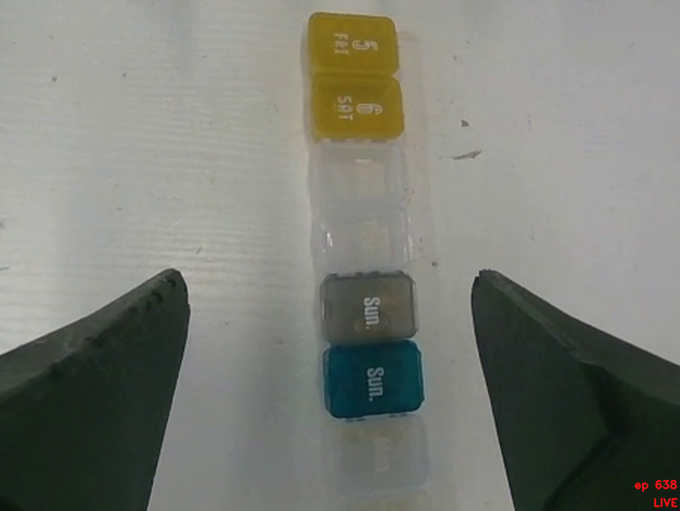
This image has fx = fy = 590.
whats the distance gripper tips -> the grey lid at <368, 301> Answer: 9.5 cm
